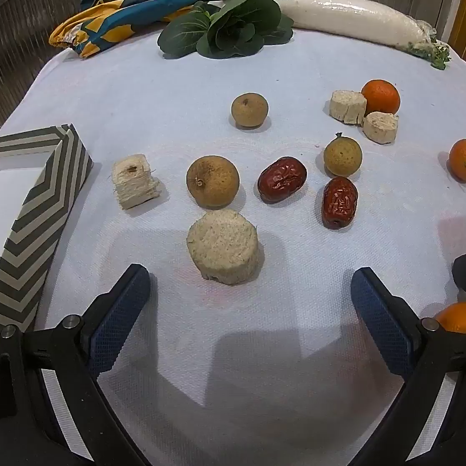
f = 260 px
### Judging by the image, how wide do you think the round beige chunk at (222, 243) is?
0.029 metres

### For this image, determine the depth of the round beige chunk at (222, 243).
0.105 metres

